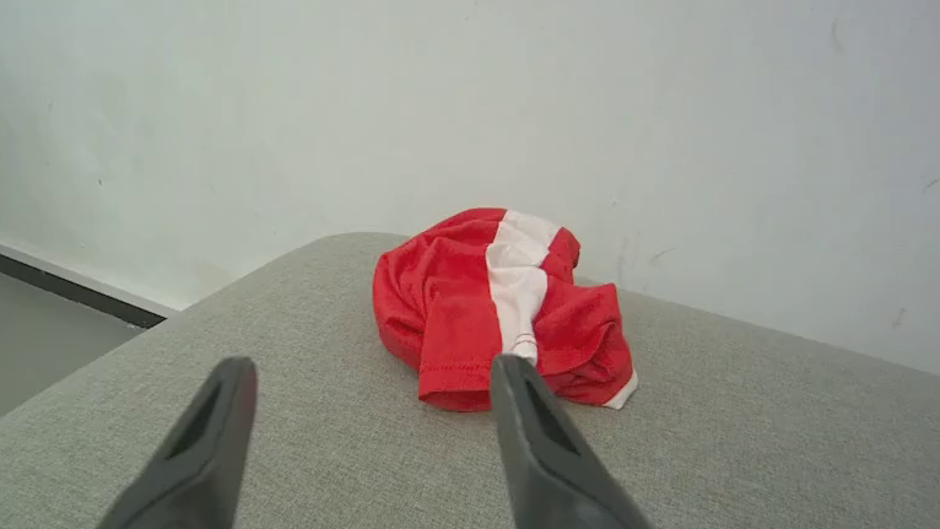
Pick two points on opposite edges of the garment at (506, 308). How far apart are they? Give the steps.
True size ≈ 13.7 cm
Edges: (374, 311), (617, 307)
Size in the image = √((617 - 374)² + (311 - 307)²) = 243 px
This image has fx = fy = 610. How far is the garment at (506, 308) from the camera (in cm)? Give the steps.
Distance from the camera = focal length · true size / size in the image = 610 · 13.7 / 243 = 34.4 cm
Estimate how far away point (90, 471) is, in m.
0.304
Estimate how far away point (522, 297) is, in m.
0.353
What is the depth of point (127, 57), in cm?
90.8
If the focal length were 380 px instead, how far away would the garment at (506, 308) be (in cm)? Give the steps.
Distance from the camera = focal length · true size / size in the image = 380 · 13.7 / 243 = 21.4 cm
